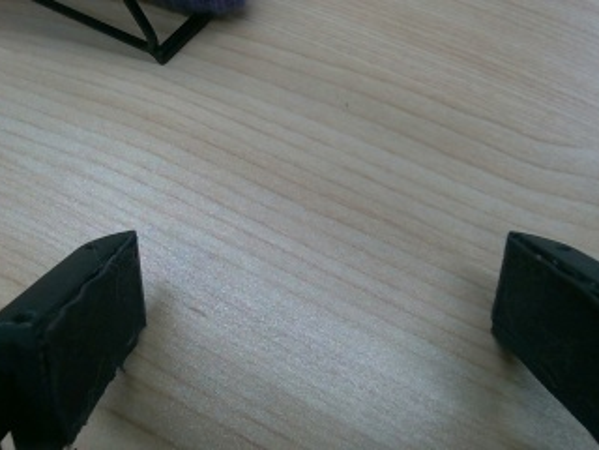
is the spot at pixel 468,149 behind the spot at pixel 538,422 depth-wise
yes
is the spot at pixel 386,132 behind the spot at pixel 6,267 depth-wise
yes
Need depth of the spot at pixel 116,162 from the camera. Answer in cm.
12.0cm
